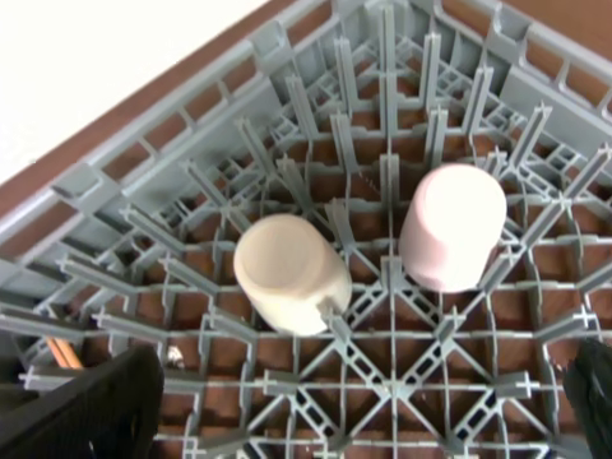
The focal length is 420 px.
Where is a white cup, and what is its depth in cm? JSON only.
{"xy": [292, 276], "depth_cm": 24.8}
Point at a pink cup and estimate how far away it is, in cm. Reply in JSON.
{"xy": [457, 214], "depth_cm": 25.3}
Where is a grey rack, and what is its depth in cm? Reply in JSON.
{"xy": [306, 129], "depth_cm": 38.5}
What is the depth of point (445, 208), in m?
0.26
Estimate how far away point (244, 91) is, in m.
0.37
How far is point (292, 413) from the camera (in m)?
0.30
